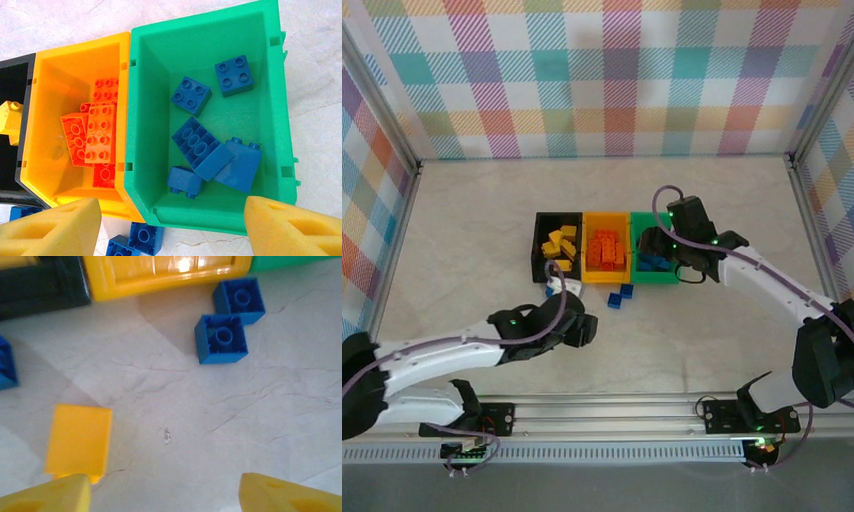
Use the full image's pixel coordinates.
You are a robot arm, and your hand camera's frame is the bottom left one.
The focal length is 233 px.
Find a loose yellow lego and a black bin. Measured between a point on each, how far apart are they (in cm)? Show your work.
Loose yellow lego: pixel (78, 440), depth ≈ 13.5 cm
Black bin: pixel (30, 291), depth ≈ 13.5 cm
Difference across the image ≈ 9.2 cm
Depth difference = 13.5 − 13.5 = 0.0 cm
Straight-line distance = √(difference across the image² + depth difference²) = √(9.2² + 0.0²) = 9.2 cm
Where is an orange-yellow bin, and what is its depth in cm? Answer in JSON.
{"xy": [166, 274], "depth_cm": 15.6}
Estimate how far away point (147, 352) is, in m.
0.179
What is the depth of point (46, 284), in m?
0.135
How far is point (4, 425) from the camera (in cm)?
15.1
